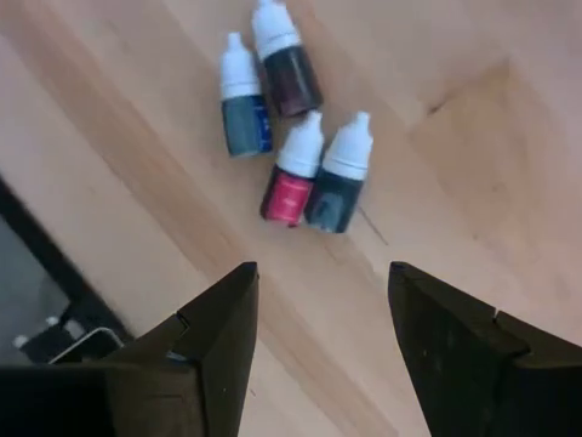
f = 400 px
Prompt: Measure the sideways offset of the loose vials at pixel x=294, y=85 from the jaws. In millimeters, please.
Response: Left 10 mm

Prompt: How far should the end effector advance along its axis to be level with the loose vials at pixel x=294, y=85, in millimeters?
Response: Around 62 mm

Prompt: To center the gripper's aim on the loose vials at pixel x=294, y=85, which vertical direction in the camera picture?
Response: Up

